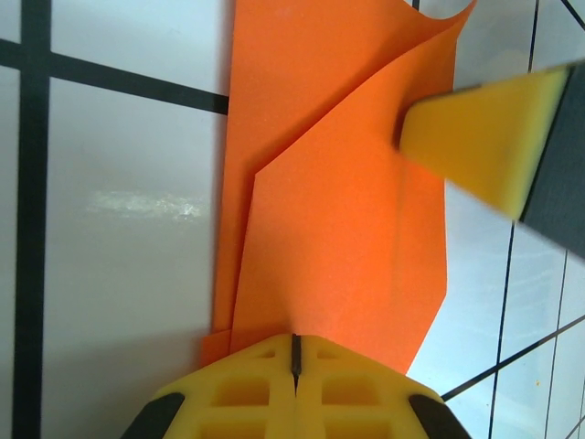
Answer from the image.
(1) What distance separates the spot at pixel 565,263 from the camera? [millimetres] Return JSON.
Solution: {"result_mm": 248}
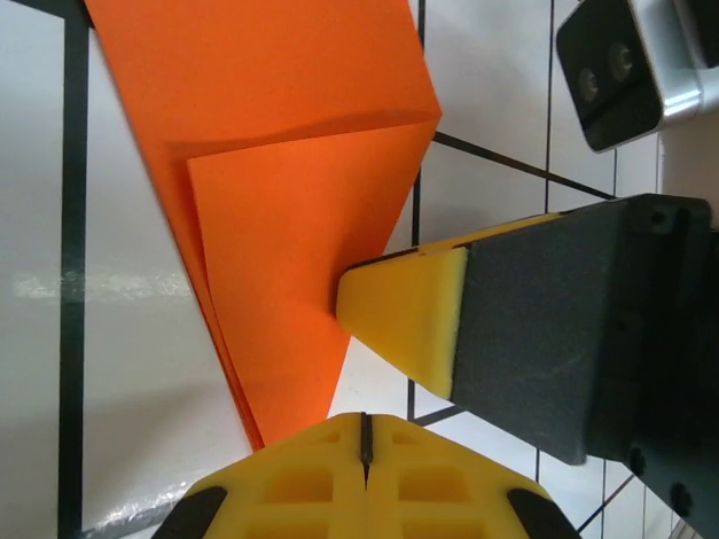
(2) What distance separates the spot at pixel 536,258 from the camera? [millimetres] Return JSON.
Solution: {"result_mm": 98}
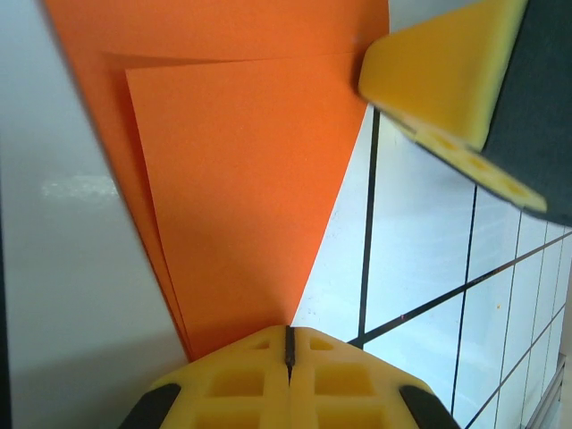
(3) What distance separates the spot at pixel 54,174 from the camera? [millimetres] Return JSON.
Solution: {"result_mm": 57}
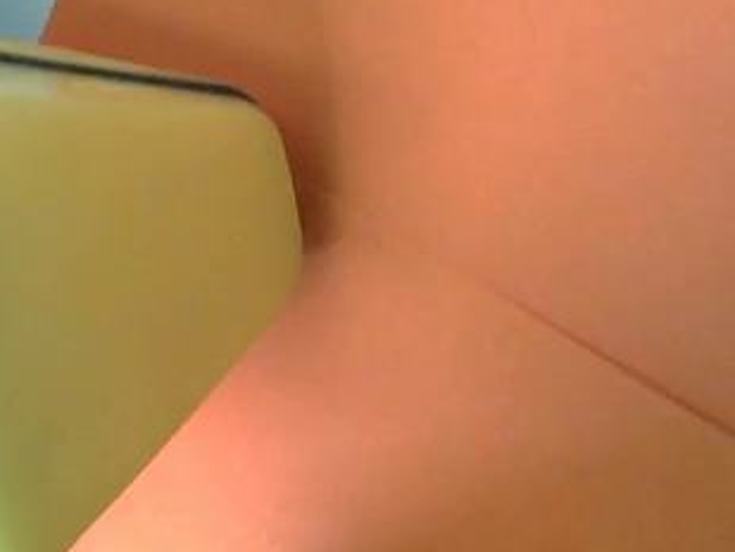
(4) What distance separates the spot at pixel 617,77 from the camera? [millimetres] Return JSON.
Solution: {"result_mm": 68}
